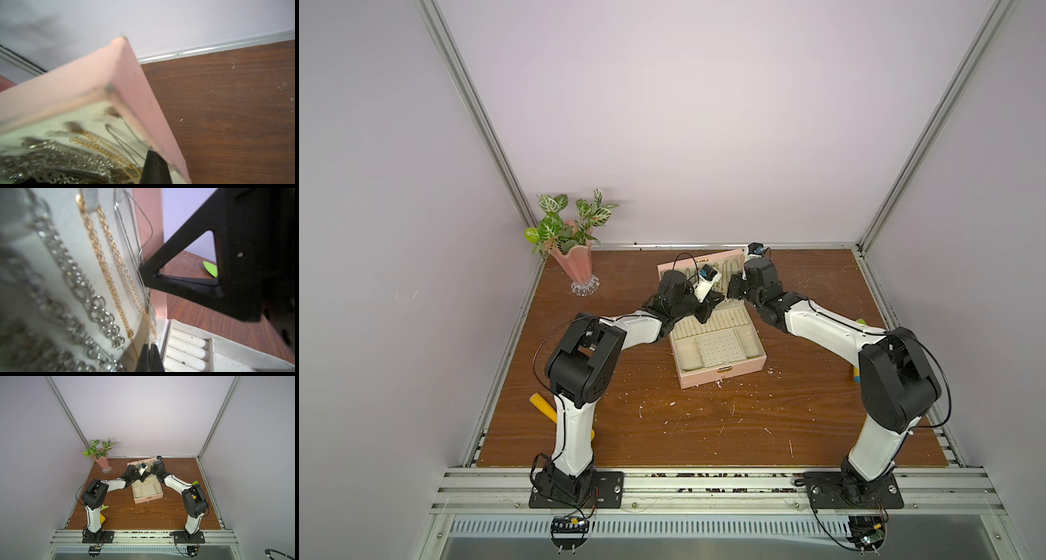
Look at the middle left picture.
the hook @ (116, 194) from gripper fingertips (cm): 10.9
